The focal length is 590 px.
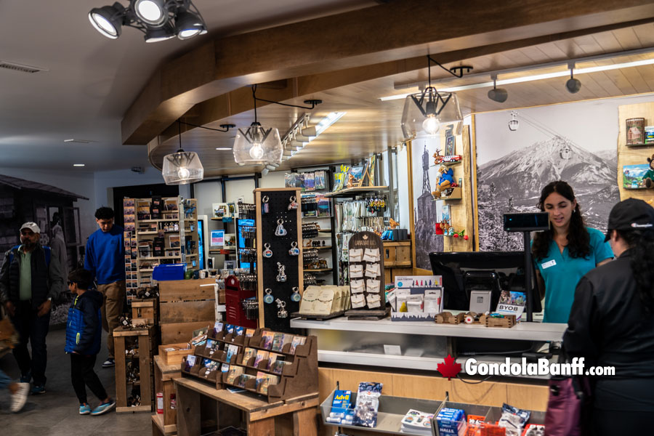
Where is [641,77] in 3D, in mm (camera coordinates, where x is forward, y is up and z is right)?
(5012, 1190, 2660)

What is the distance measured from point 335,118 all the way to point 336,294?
3.19 m

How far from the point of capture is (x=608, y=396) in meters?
2.12

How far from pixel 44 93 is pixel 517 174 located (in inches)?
198

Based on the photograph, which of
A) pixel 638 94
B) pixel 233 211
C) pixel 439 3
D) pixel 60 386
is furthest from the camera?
pixel 233 211

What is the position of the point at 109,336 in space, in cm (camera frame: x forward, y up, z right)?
(768, -153, -282)

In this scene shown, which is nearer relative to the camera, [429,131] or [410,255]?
[429,131]

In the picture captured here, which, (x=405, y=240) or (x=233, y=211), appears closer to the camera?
(x=405, y=240)

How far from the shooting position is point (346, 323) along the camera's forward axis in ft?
11.8

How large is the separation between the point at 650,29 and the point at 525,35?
82cm

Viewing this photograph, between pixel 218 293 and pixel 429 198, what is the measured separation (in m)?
3.89

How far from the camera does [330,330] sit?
3.78 metres

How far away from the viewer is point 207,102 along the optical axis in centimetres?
651

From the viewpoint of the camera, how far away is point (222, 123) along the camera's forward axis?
6539 millimetres

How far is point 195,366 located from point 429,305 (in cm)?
180

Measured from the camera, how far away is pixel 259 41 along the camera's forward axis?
413 cm

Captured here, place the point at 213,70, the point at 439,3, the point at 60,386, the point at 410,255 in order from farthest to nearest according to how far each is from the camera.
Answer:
the point at 410,255
the point at 60,386
the point at 213,70
the point at 439,3

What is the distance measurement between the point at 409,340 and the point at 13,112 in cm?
559

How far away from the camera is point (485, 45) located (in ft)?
13.2

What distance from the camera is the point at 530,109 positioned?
6.47 m

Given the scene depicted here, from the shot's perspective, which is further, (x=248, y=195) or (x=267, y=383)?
(x=248, y=195)

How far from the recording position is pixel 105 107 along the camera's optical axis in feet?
22.0

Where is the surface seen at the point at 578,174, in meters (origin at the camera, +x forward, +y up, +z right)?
(6.23, 0.46, 2.65)
